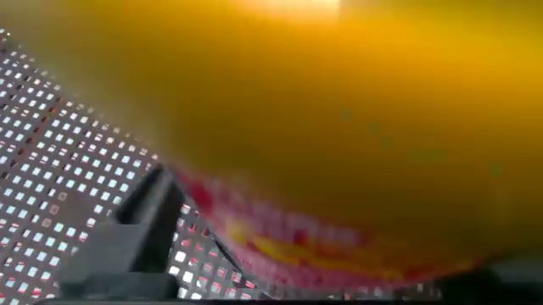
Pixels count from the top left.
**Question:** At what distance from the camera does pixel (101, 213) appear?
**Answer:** 8.3 inches.

